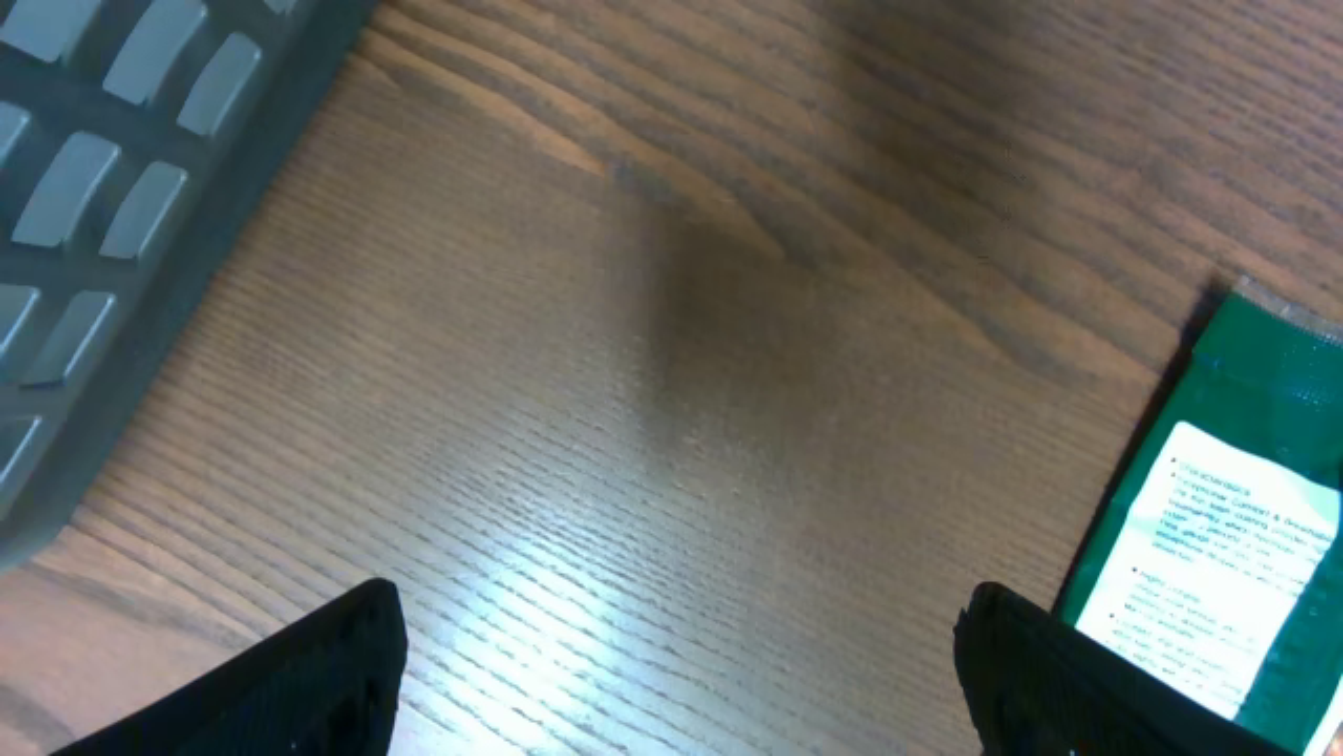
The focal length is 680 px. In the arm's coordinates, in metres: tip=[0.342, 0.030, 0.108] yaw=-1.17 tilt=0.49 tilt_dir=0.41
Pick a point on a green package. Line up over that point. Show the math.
Green package: pixel (1205, 586)
Where the gripper would land: (676, 501)
Offset right in the picture ≈ 0.158 m
Offset up in the picture ≈ -0.022 m
Picture right, in the arm's axes = (cos(yaw), sin(yaw)) = (cos(-1.17), sin(-1.17)) = (0.390, -0.921)
Picture up, in the arm's axes = (-sin(yaw), cos(yaw)) = (0.921, 0.390)
Move = offset right * picture right + offset up * picture up = 0.158 * (0.390, -0.921) + (-0.022) * (0.921, 0.390) = (0.041, -0.154) m
New position = tip + move = (0.342, 0.030) + (0.041, -0.154) = (0.383, -0.124) m
Distance to move = sqrt(0.041^2 + (-0.154)^2) = 0.159 m
Already lined up (within 0.02 m)? 0.159 >= 0.02, so no
